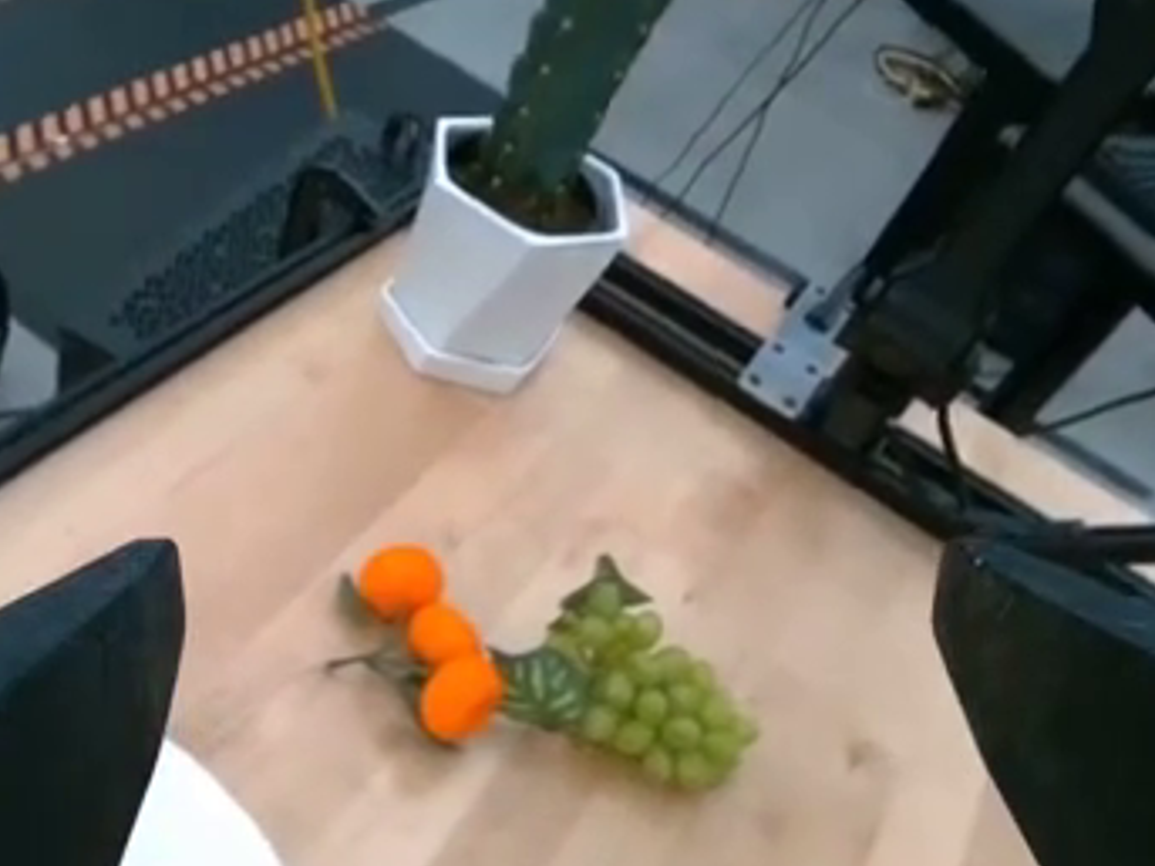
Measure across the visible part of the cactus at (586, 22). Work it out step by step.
Physical size ≈ 6.1 cm
Edges: (542, 1), (639, 49)
Size in pixels = √((639 - 542)² + (49 - 1)²) = 108 px
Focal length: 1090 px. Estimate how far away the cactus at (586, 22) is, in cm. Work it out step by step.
Depth = focal length × physical size / size in pixels = 1090 × 6.1 / 108 = 61.6 cm
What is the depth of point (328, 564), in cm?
62.0
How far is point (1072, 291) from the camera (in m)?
1.248
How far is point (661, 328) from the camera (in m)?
0.851
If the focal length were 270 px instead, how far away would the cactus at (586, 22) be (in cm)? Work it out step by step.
Depth = focal length × physical size / size in pixels = 270 × 6.1 / 108 = 15.2 cm
